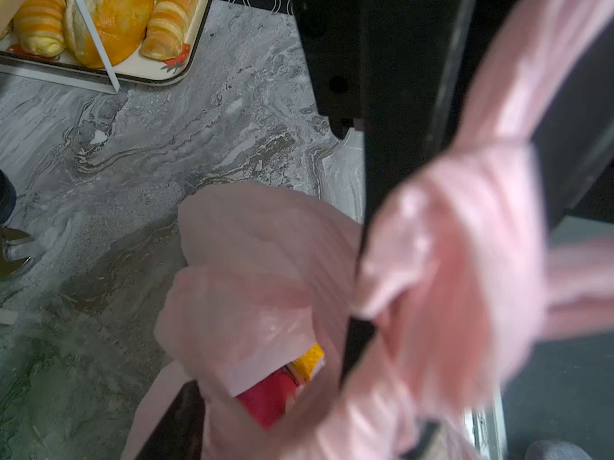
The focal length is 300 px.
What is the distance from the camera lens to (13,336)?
24.9cm

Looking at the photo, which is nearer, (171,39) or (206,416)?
(206,416)

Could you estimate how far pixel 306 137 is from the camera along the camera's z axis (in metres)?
0.412

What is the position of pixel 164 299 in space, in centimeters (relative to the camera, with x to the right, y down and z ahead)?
(-14.8, 6.7, 29.5)

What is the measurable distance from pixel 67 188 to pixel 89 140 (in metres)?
0.065

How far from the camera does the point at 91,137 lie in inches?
13.39

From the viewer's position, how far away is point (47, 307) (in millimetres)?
265

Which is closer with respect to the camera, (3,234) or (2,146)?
(3,234)

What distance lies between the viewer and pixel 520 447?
0.325 meters

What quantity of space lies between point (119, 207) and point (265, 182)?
0.174m

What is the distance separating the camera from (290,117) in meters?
0.420

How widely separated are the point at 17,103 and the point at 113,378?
1.138ft

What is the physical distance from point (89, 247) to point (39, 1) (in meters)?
0.321

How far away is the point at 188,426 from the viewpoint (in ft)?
0.236

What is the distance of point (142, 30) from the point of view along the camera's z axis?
15.49 inches

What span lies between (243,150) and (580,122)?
0.366 meters

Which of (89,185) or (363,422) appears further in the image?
(89,185)

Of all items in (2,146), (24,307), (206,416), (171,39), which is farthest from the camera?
(171,39)

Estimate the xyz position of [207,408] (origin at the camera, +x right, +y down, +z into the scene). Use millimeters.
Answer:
(-30, 49, 86)

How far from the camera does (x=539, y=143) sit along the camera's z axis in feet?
0.156

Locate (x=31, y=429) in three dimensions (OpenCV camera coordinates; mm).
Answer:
(-239, 163, 230)

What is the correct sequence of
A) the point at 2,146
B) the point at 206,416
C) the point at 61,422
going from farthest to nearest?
the point at 2,146
the point at 61,422
the point at 206,416

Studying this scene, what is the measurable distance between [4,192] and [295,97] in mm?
368
